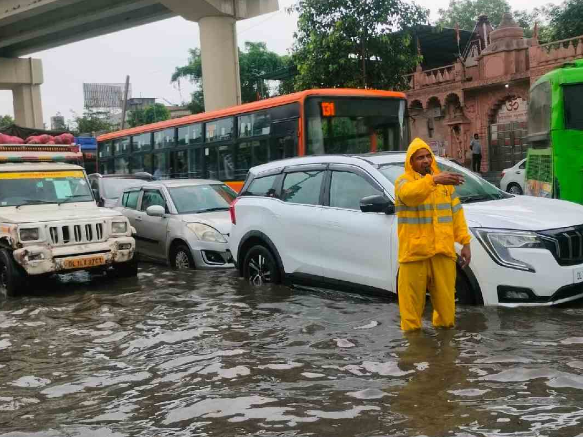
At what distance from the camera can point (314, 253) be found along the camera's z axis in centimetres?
739

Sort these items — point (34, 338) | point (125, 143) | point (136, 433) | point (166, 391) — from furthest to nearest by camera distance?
point (125, 143) → point (34, 338) → point (166, 391) → point (136, 433)

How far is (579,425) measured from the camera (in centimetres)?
358

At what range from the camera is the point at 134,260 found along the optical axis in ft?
33.0

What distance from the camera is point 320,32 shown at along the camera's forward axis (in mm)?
19686

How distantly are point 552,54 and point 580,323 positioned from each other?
78.9 feet

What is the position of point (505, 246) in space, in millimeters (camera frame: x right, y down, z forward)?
(1849, 245, 5858)

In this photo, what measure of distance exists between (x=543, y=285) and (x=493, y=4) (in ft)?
229

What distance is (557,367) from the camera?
4.60 m

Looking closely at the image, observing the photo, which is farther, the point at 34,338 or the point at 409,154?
the point at 34,338

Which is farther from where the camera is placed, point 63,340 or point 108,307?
point 108,307

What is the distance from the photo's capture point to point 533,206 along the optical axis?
6.56 m

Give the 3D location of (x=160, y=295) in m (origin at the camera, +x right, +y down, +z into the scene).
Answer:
(-1.68, 0.99, 8.73)

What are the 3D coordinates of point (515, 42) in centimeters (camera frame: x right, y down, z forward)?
(944, -741, 2860)

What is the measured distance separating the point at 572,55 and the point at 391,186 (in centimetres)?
2287

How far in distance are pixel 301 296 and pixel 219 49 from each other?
15916 mm

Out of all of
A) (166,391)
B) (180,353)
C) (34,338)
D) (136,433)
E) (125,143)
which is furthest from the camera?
(125,143)

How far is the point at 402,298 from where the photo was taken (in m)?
5.48

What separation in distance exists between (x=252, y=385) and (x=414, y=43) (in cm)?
3169

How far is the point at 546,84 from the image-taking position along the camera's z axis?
1088cm

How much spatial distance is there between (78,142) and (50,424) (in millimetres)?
24719

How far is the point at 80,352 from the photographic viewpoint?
19.7 ft

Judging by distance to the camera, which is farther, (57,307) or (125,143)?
(125,143)
